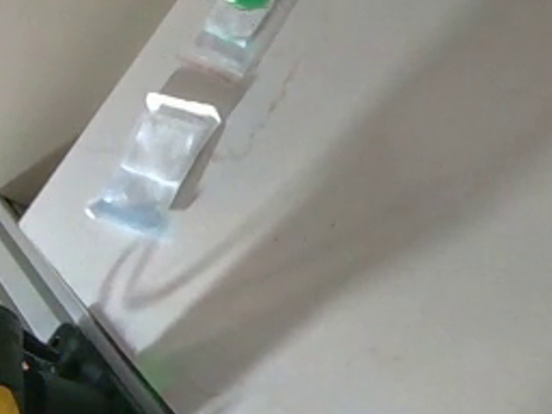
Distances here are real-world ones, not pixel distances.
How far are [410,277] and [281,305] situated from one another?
9.1 centimetres

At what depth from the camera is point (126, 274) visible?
2.081ft

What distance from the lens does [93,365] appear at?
599 mm

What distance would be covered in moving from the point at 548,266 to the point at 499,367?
0.055m

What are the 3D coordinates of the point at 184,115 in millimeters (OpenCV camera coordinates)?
(-68, -71, 662)

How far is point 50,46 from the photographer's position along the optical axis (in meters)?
0.781

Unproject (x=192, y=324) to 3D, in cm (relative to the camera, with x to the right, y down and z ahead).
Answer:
(-5.0, 7.4, 56.6)

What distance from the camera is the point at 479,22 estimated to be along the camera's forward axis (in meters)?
0.509

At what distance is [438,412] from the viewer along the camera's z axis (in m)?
0.422

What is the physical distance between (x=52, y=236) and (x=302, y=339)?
0.975 ft

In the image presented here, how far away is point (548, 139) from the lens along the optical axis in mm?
441

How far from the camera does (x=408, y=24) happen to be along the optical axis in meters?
0.549

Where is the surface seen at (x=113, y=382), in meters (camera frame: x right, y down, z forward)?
(-0.101, 0.112, 0.582)

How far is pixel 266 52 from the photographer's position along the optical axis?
638 millimetres

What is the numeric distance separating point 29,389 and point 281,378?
0.138m

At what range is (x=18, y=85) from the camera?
78.2cm
